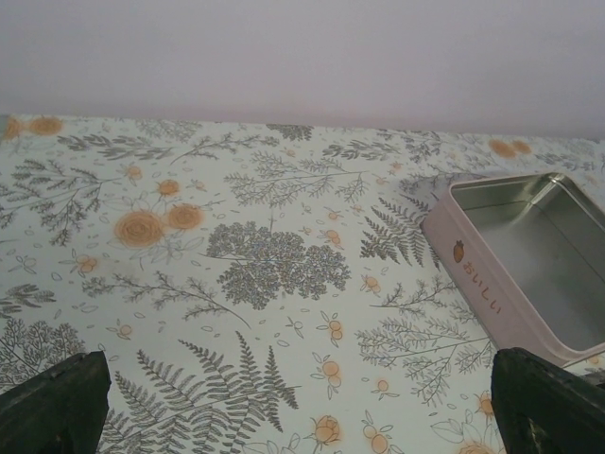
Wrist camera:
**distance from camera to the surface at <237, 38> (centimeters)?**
About 40.7 cm from the camera.

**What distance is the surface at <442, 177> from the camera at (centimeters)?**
It's 50.5 cm away.

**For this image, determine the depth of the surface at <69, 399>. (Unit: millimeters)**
Maybe 78 mm.

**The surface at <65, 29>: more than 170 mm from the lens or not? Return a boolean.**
true

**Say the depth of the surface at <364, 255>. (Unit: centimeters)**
39.4 cm.

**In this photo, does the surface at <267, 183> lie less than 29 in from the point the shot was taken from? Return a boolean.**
true

